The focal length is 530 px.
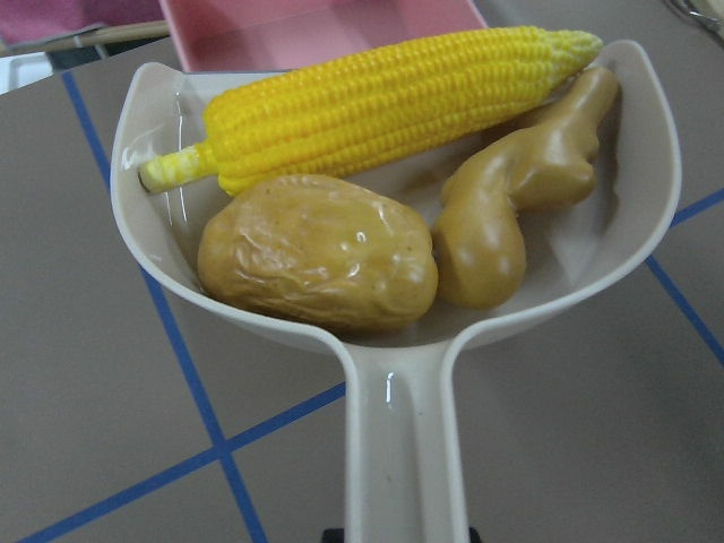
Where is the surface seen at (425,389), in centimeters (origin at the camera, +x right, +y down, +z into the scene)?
(1.8, 3.3, 15.0)

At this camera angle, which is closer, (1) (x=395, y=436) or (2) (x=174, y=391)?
(1) (x=395, y=436)

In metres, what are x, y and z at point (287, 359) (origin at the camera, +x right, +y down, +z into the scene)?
(-0.060, 0.068, 0.424)

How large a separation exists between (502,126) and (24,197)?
1.405 ft

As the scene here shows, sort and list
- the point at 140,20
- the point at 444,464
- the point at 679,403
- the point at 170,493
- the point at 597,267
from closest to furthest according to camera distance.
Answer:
1. the point at 444,464
2. the point at 597,267
3. the point at 170,493
4. the point at 679,403
5. the point at 140,20

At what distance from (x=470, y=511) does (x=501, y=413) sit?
7.7cm

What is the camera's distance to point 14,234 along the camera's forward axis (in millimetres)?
450

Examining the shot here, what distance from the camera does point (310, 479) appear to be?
39.2 cm

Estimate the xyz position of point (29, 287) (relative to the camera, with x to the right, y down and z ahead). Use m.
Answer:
(-0.275, 0.011, 0.434)

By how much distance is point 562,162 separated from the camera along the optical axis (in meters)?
0.199

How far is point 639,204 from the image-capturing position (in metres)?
0.209

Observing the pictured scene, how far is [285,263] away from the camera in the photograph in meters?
0.179

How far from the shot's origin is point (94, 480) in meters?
0.385

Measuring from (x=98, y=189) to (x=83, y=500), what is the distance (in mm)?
258

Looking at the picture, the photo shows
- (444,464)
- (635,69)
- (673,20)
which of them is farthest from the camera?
(673,20)

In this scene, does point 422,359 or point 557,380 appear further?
point 557,380

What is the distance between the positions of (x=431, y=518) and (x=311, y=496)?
0.893 ft

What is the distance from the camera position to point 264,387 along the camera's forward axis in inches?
16.34

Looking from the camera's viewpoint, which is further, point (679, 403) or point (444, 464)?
point (679, 403)

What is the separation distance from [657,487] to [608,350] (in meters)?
0.108

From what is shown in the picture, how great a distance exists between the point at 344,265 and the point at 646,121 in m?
0.147

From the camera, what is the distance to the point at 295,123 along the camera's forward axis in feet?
0.655

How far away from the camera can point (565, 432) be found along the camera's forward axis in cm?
41.2
